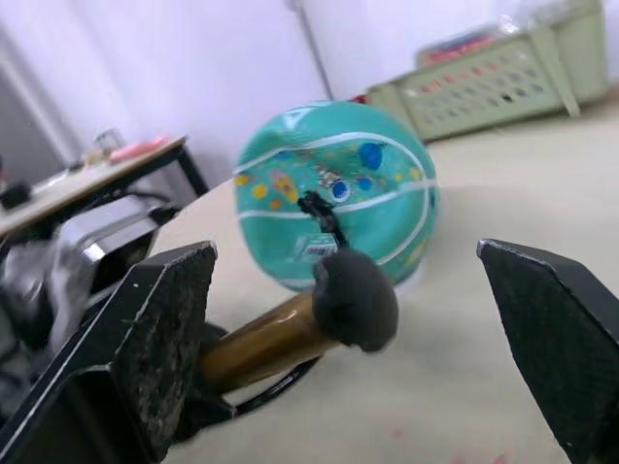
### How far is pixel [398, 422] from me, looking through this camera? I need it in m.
The depth is 0.217 m.

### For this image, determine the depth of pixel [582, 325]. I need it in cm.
That's 6.3 cm.

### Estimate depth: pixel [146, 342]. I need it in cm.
I'd estimate 6.4 cm.

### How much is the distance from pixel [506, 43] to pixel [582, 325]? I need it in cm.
Around 48.6 cm, point to point.

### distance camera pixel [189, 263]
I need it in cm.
8.1 cm or so.

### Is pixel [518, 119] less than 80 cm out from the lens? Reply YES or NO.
YES

